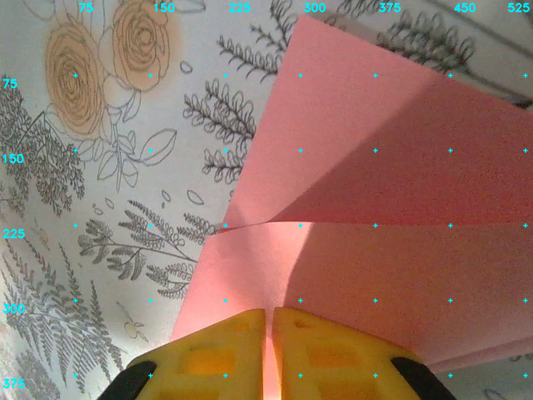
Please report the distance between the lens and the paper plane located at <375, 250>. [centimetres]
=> 7.1
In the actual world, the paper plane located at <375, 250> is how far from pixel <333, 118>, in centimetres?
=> 3.0
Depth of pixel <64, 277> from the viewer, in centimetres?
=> 16.7
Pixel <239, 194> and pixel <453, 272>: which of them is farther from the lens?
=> pixel <239, 194>
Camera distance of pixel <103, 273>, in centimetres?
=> 14.2
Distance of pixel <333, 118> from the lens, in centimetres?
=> 6.9
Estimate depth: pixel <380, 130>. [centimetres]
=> 6.5
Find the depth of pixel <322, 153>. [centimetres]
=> 7.2
